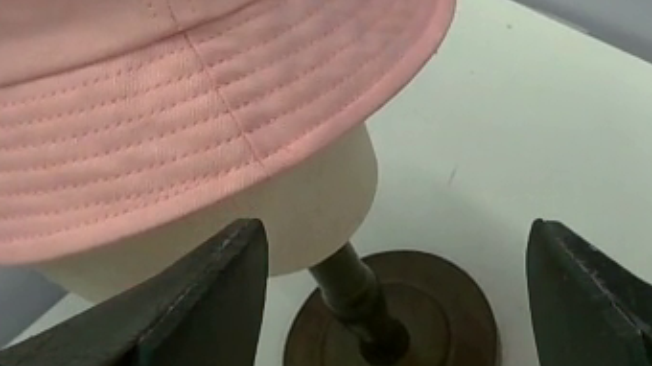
Sweeping right in the camera image, does the gripper travel away from or toward the pink brim?
a: toward b: away from
b: away from
Is the pink brim neither right of the centre nor in the exact middle of the photo?
a: yes b: no
a: yes
